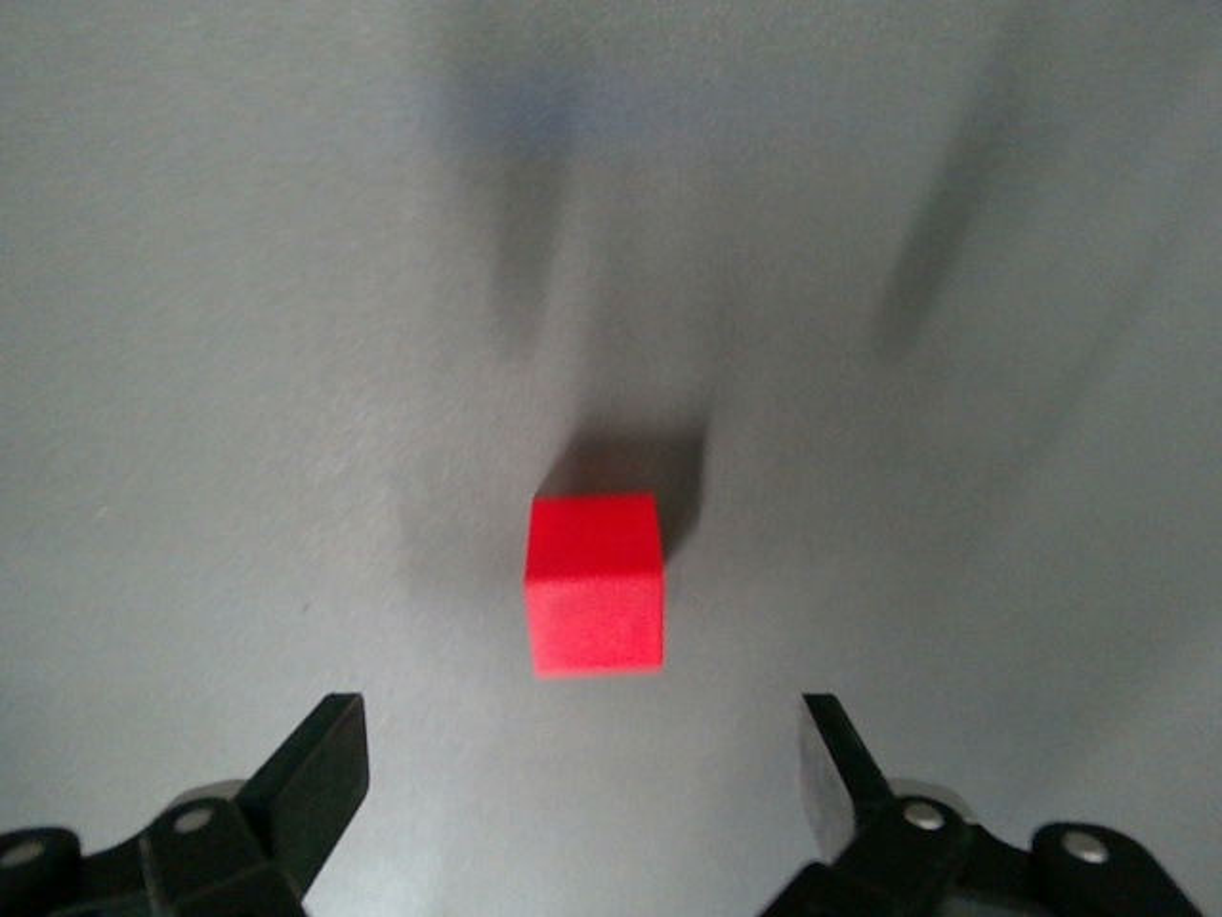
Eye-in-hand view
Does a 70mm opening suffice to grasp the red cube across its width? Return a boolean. True
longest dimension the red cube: 47mm end to end.
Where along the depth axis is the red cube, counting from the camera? About 182mm.
